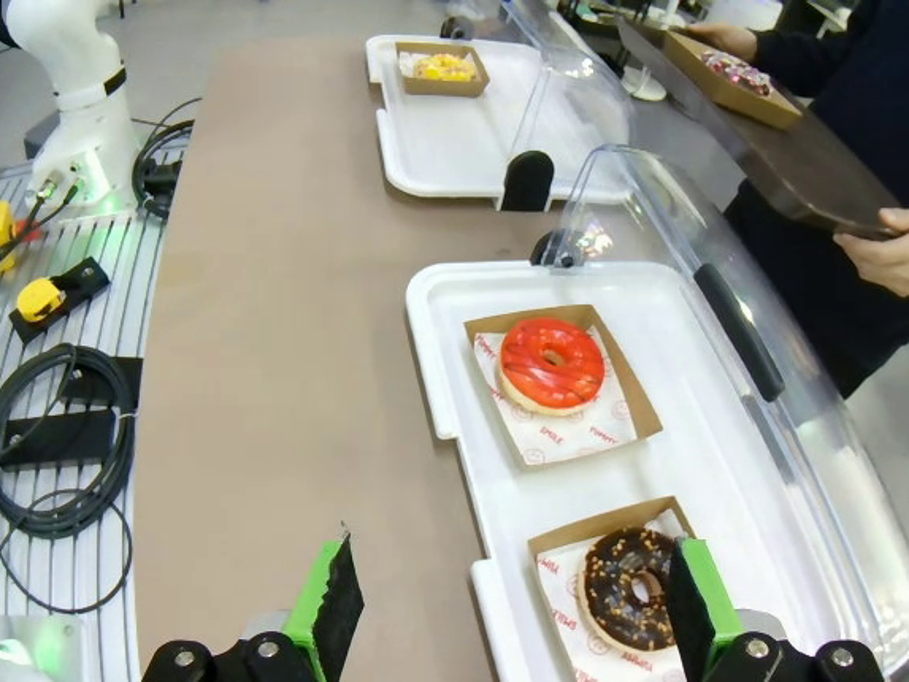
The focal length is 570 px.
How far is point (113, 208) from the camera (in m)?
0.696
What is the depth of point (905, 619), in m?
0.238
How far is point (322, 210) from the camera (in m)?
0.576
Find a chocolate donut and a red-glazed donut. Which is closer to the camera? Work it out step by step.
Chocolate donut: at (632, 555), depth ≈ 39.1 cm
Red-glazed donut: at (551, 360), depth ≈ 47.7 cm
Depths: 39.1 < 47.7
Closer: chocolate donut
